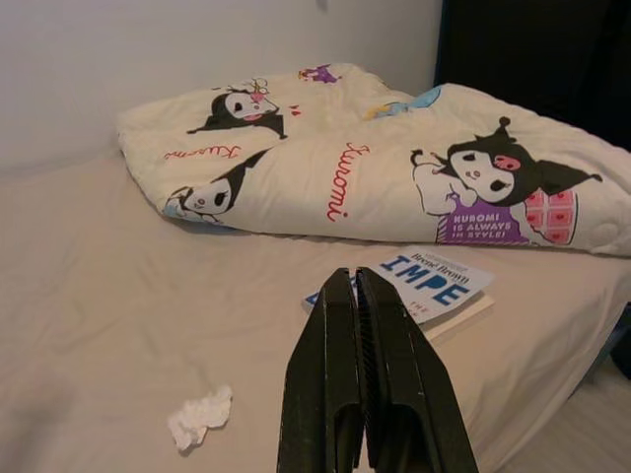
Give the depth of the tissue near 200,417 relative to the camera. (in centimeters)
It's about 39.9 cm away.

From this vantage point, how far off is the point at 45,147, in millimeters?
That's 872 mm.

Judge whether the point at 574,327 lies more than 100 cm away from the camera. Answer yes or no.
no

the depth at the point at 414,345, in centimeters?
The point at 414,345 sits about 8.0 cm away.

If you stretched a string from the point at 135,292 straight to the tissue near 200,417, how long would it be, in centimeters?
Estimated: 24.1 cm.

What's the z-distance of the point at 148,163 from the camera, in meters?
Around 0.802 m.

